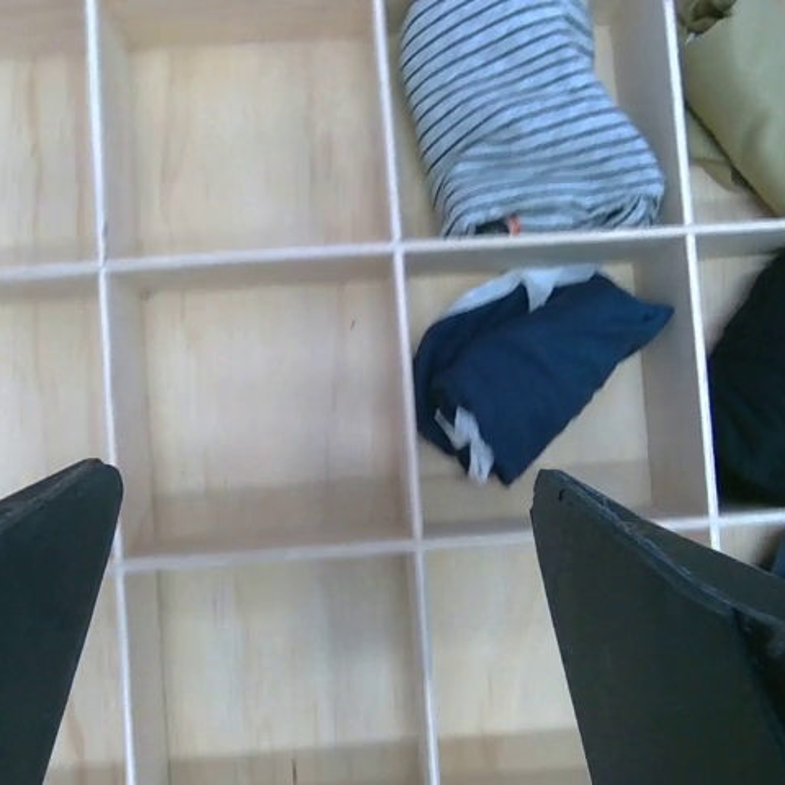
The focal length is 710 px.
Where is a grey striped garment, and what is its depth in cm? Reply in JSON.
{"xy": [540, 159], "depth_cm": 26.7}
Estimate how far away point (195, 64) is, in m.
0.31
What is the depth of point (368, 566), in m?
0.30
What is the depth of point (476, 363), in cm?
26.8
